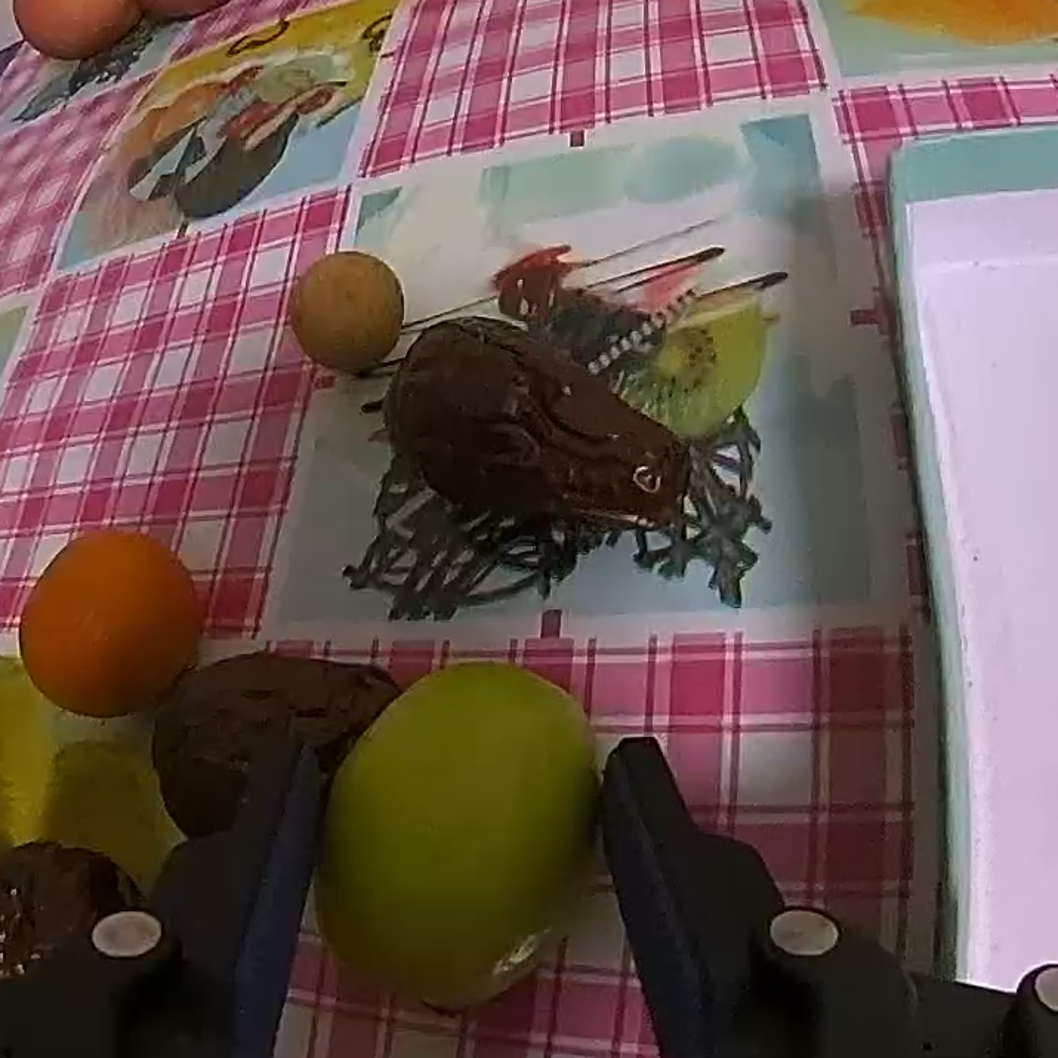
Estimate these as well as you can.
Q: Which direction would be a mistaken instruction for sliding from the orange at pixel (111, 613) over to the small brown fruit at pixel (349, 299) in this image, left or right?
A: left
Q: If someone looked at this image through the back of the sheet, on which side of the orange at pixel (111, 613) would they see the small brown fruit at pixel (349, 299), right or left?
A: left
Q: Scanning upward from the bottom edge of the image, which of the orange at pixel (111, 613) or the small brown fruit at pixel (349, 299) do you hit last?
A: the small brown fruit
